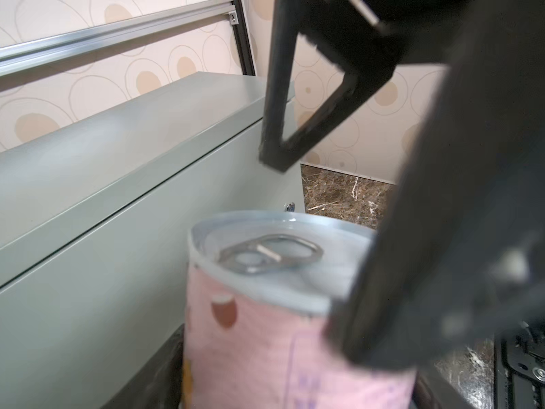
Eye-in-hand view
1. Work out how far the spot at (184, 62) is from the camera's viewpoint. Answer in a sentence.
The spot at (184, 62) sits about 60.7 cm away.
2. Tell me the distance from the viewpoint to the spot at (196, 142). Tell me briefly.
Estimated at 21.9 cm.
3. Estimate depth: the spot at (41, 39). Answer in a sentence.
The camera is 38.7 cm from the spot at (41, 39).
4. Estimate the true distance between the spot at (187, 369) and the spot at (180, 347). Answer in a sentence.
I get 2.0 cm.
